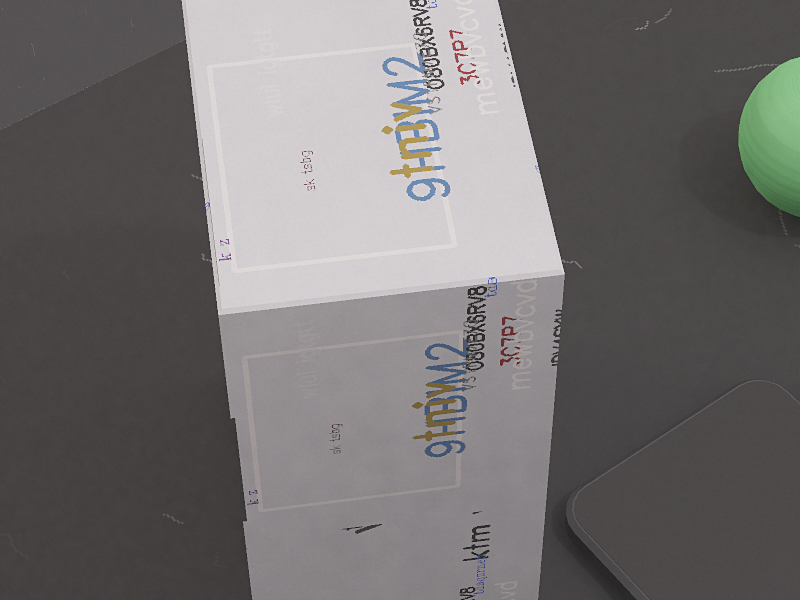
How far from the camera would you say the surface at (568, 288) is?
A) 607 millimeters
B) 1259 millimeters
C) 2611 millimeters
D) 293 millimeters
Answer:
A
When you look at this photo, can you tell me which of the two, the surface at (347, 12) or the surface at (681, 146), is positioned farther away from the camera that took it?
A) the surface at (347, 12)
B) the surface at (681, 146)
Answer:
B
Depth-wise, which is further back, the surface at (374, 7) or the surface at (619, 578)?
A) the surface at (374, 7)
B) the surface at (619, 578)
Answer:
B
